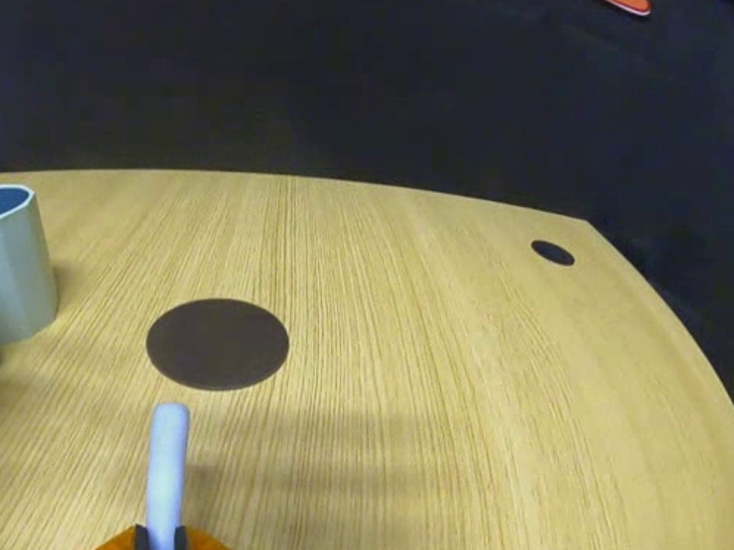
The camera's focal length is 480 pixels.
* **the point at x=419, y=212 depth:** 0.519 metres.
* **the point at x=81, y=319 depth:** 0.254 metres.
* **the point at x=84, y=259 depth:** 0.321 metres.
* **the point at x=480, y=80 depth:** 0.536 metres.
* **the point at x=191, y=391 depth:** 0.221 metres.
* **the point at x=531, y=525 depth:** 0.190 metres.
